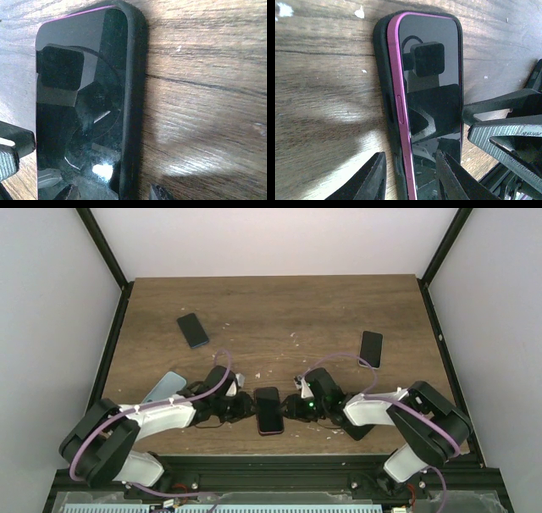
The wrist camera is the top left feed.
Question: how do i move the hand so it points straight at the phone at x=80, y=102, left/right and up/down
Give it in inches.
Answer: Left: 0.7 inches, up: 1.4 inches.

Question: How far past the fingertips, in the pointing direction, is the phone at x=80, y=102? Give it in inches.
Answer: 1.3 inches.

